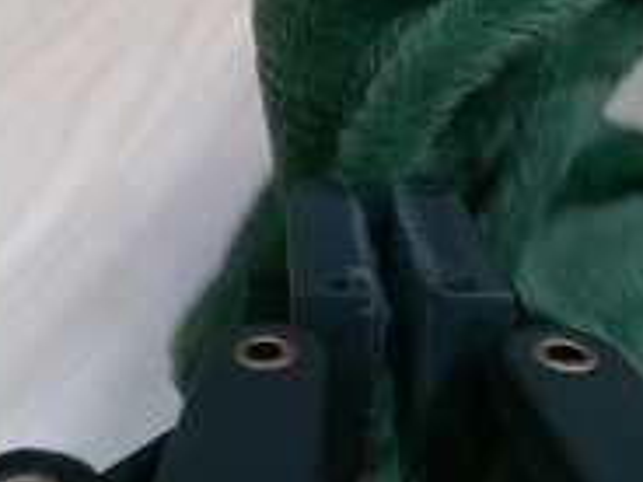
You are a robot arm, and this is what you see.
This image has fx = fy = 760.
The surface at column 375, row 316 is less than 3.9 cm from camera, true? No
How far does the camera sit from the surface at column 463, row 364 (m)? 0.077 m
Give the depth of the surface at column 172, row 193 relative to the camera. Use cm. 24.3 cm
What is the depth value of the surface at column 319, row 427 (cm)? 6.3 cm
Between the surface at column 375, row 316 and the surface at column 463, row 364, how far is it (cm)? 1.0 cm
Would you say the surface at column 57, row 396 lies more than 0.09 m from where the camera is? Yes
